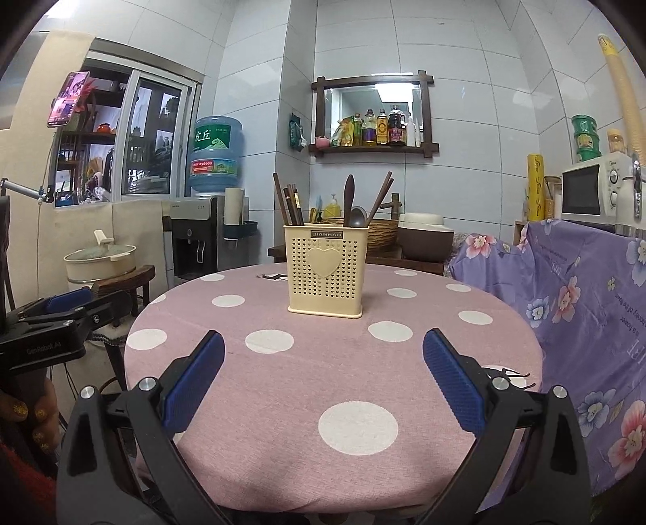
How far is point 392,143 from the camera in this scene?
3.934 feet

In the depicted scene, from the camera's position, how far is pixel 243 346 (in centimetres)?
31.5

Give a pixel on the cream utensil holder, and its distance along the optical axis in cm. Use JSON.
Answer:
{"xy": [326, 269], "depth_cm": 41.0}

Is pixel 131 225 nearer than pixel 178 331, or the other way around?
pixel 178 331

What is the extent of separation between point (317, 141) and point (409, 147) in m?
0.536

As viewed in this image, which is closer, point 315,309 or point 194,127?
point 315,309

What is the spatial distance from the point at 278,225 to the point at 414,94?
114.0cm

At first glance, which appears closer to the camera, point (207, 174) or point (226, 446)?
point (226, 446)

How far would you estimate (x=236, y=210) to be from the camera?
3.372 ft

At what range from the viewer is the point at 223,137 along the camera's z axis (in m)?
1.008

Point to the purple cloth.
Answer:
(586, 290)

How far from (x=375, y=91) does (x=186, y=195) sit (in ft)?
4.240

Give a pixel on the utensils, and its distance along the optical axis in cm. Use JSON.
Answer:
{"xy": [349, 196], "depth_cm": 38.1}

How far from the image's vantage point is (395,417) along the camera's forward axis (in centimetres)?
19.1

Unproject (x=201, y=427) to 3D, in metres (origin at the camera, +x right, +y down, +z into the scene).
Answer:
(-0.109, 0.149, 0.164)

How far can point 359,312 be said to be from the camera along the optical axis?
16.72 inches

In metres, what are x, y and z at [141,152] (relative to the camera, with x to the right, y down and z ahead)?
(-0.949, -0.560, 0.940)

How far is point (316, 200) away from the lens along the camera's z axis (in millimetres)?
1526

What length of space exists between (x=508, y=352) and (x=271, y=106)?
135.8 centimetres

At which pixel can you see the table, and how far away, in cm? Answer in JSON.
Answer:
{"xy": [282, 388], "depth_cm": 23.6}

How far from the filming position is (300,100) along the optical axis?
1.260 m
